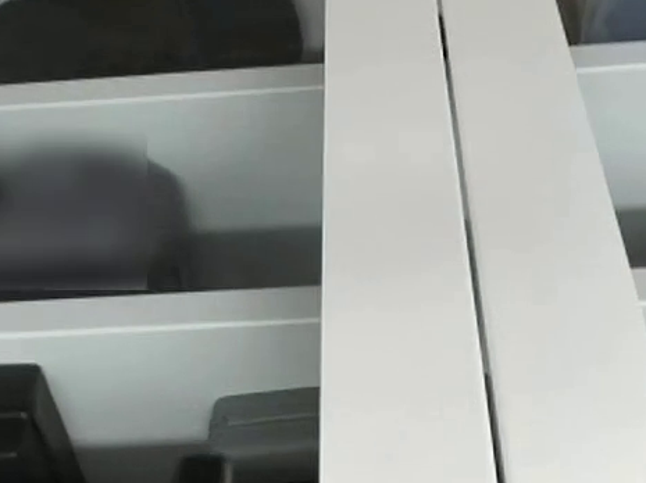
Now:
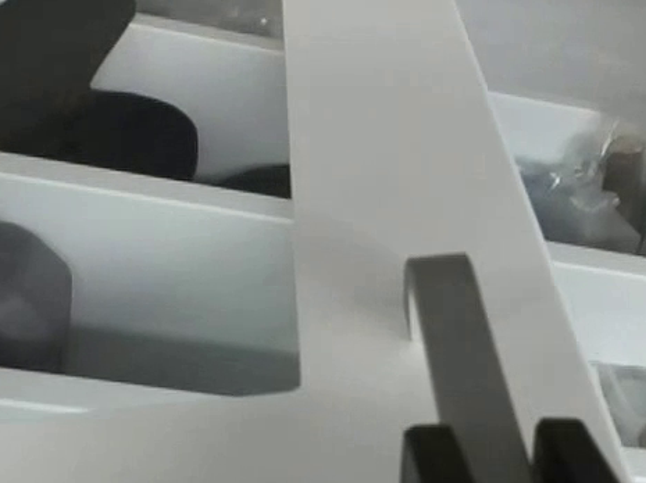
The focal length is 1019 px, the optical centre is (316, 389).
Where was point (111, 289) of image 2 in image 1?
[220, 192]
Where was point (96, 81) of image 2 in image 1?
out of view
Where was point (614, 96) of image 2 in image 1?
out of view
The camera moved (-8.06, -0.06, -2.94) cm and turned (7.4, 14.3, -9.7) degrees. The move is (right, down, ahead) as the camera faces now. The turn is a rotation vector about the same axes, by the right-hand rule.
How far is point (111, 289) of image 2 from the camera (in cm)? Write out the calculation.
Same point in image 1: (220, 192)
Lens distortion: small
Without the rotation = (220, 192) rotated by (-7.4, -14.3, 9.7) degrees = (-18, 283)
Parallax in x = -18 - 111 = -129 px
Pixels from centre = -18 - 316 = -334 px
Depth = (focal length * move right - pixels from centre * move ahead) / parallax = (1019 * (-8.06) - (-334) * (-2.94)) / (-129) = (-8213.14 - 981.96) / (-129) = -9195.1 / (-129) = 71.3 cm
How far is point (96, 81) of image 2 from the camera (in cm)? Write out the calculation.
Same point in image 1: out of view, so can't triangulate
Depth by eye ~ 87.0 cm
